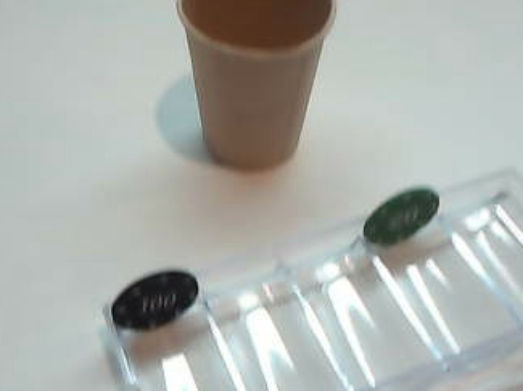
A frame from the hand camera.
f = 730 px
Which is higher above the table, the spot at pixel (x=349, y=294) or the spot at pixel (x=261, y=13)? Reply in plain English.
It's the spot at pixel (x=261, y=13).
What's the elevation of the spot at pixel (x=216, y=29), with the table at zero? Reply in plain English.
It's 0.063m up.
